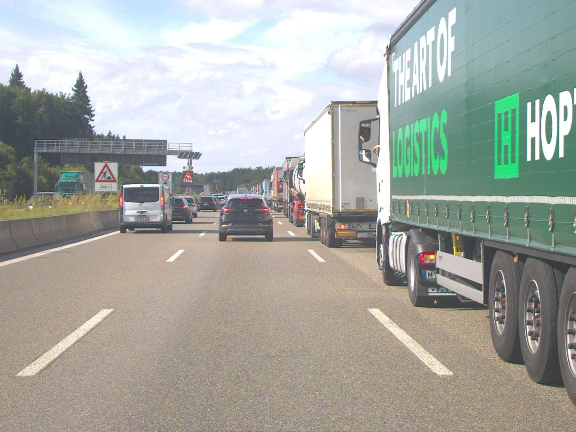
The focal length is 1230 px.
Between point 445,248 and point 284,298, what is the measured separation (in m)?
3.09

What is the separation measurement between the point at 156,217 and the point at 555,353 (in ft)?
132

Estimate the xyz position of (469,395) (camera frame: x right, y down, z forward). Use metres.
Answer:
(1.39, 1.37, 9.46)

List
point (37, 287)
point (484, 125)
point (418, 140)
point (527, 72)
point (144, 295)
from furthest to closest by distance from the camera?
point (37, 287) > point (144, 295) > point (418, 140) > point (484, 125) > point (527, 72)

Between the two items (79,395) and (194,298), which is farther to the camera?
(194,298)

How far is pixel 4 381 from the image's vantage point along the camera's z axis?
33.4 ft

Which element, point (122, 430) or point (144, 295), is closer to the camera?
point (122, 430)

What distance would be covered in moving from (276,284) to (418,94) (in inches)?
213

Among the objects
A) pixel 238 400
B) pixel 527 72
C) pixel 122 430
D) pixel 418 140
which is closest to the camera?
pixel 122 430

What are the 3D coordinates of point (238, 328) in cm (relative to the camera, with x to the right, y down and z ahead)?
(-57, 129, 1433)

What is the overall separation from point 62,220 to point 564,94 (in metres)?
34.6

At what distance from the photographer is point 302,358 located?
11714mm

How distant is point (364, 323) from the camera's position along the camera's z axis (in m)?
14.9

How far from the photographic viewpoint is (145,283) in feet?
69.4

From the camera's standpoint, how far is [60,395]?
30.9 ft

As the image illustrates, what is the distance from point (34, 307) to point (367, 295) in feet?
17.1

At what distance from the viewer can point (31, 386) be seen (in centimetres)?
1000

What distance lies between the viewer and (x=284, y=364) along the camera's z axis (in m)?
11.3

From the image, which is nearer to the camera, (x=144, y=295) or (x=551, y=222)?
(x=551, y=222)

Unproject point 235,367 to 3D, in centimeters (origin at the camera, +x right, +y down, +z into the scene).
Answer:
(-47, 135, 1106)

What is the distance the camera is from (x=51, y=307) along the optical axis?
55.2ft

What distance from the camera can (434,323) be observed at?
14.9 meters

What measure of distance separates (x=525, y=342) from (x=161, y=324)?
5311mm
